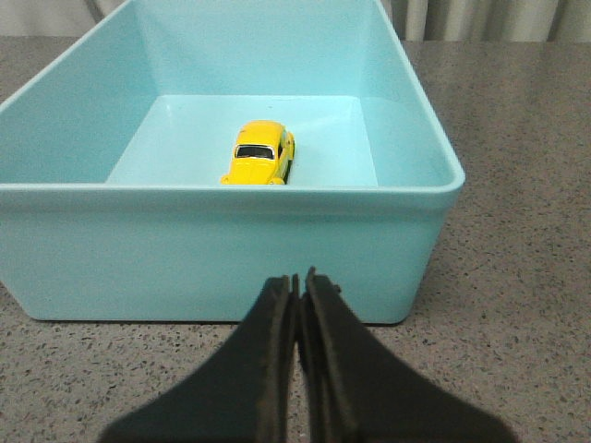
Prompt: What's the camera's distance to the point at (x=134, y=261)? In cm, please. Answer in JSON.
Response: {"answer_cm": 22.1}

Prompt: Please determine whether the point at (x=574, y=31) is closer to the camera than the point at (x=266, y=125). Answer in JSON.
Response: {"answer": false}

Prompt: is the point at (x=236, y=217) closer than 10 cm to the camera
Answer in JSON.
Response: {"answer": false}

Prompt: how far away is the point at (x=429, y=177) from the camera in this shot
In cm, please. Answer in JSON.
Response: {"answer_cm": 23.0}

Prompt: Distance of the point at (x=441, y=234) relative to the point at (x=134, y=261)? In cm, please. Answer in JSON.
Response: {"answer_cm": 20.4}

